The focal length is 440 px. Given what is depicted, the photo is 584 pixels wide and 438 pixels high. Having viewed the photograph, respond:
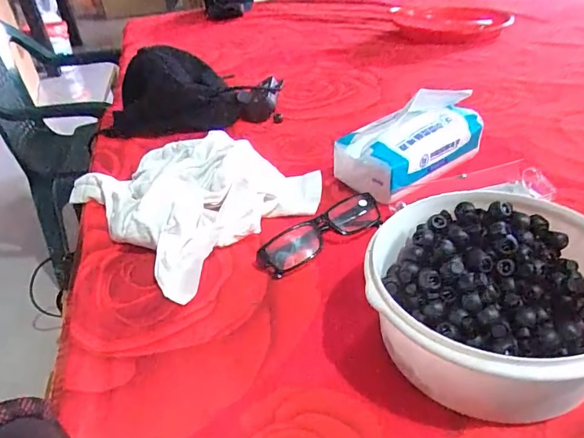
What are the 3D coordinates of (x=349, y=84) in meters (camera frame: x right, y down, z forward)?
(0.106, -0.247, 0.805)

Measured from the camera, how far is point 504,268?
1.014 ft

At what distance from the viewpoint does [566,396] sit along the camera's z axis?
0.799ft

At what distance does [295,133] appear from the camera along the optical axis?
660 millimetres

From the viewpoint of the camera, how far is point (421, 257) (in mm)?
331

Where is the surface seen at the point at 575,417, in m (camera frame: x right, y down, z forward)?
(0.175, 0.122, 0.270)

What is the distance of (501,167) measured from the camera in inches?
18.20

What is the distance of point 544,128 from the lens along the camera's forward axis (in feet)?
1.943

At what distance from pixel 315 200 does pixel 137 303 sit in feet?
0.702

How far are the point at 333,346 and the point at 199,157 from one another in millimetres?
289

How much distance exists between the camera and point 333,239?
44.0cm

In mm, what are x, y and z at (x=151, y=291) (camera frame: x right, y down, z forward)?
(-128, 66, 399)

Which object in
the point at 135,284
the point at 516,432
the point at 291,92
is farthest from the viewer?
the point at 291,92

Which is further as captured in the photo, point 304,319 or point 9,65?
point 9,65

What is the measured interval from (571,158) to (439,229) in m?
0.294

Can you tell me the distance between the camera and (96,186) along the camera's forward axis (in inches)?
21.14

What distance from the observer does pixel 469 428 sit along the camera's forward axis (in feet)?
0.899

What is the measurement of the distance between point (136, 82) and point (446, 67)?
57.9cm

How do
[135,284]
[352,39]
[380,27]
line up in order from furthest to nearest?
[380,27] > [352,39] > [135,284]

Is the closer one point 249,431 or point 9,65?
point 249,431

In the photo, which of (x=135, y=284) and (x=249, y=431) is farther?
(x=135, y=284)

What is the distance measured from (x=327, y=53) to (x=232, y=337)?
73.4 centimetres

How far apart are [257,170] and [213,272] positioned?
0.138 meters
